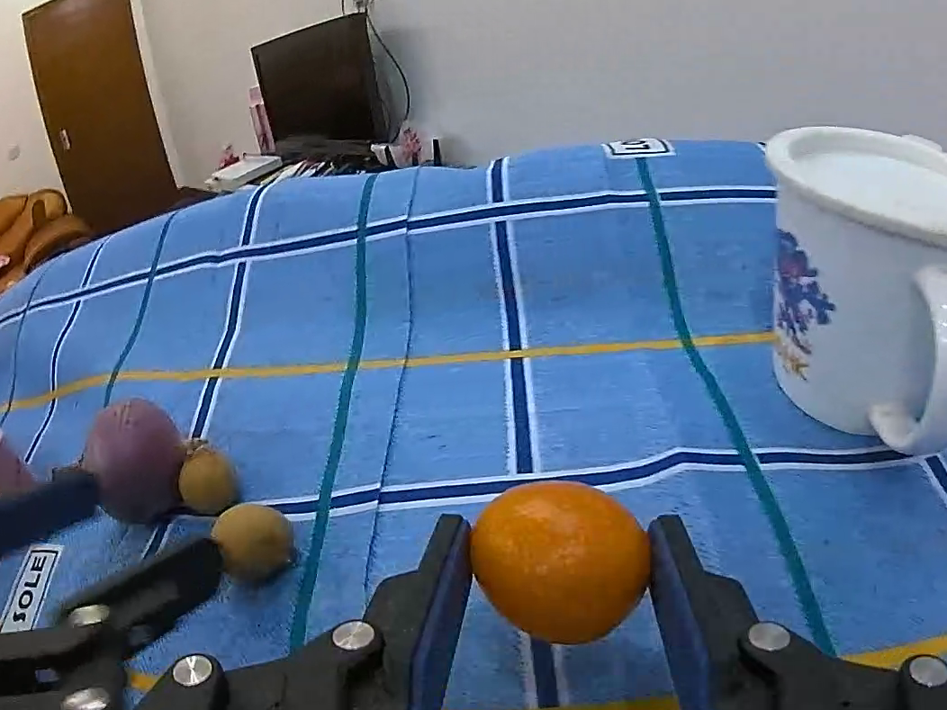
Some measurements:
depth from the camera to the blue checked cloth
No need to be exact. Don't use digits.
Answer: Twenty-six centimetres
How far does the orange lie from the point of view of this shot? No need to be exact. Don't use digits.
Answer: Ten centimetres
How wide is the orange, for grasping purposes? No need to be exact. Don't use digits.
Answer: Four centimetres
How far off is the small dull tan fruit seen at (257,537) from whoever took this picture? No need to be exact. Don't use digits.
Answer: Fifteen centimetres
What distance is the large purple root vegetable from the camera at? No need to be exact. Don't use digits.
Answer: Sixteen centimetres
